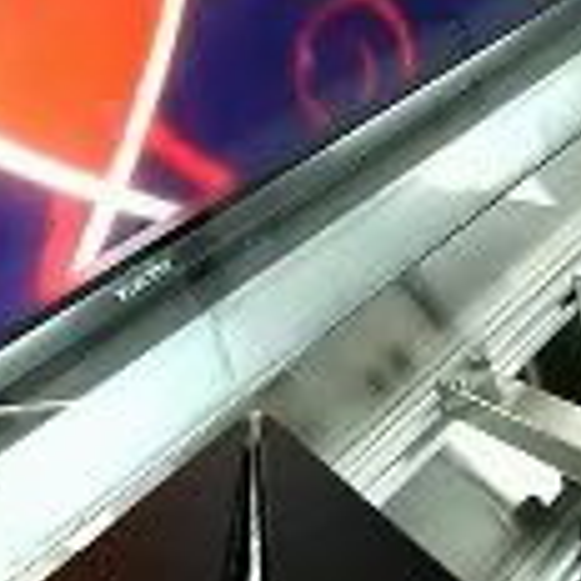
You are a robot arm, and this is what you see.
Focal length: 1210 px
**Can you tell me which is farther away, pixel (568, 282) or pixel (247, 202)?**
pixel (568, 282)

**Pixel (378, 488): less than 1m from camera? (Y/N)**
Y

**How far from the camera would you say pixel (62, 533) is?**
0.419m

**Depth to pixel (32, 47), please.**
0.409m

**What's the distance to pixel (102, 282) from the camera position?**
0.440m

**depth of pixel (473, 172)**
0.589m

